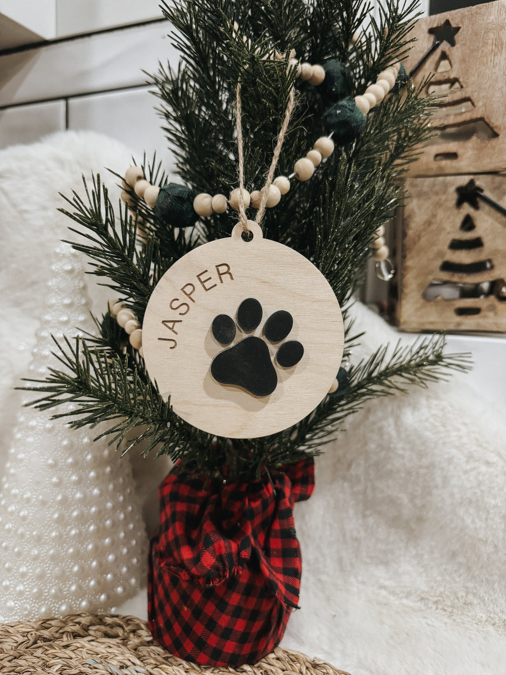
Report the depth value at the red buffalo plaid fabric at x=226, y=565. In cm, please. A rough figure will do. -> 27
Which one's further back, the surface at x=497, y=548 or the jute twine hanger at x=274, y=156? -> surface at x=497, y=548
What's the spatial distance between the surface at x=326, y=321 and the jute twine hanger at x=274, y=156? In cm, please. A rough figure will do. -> 8
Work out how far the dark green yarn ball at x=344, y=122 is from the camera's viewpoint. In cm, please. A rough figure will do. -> 26
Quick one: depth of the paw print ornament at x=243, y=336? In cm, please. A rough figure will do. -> 25
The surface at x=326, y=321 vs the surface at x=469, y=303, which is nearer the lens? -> surface at x=326, y=321
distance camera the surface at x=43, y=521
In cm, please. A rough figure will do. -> 33
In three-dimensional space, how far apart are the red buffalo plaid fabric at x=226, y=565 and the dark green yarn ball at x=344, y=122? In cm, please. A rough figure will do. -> 22
